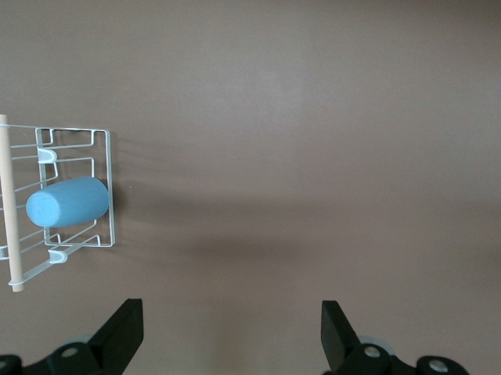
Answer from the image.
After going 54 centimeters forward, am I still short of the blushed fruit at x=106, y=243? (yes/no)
I can't tell, because I don't see any blushed fruit.

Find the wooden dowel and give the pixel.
x=9, y=203

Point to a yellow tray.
I can't spot any yellow tray.

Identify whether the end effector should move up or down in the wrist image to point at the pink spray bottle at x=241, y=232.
I'd need a view that shows the pink spray bottle, and this one doesn't.

